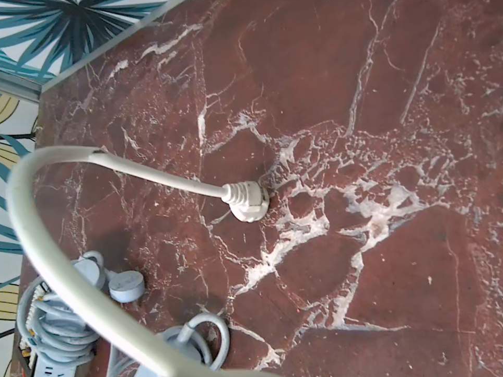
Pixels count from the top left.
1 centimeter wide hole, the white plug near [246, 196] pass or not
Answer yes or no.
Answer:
No.
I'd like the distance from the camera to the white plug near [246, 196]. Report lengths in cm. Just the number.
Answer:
30.4
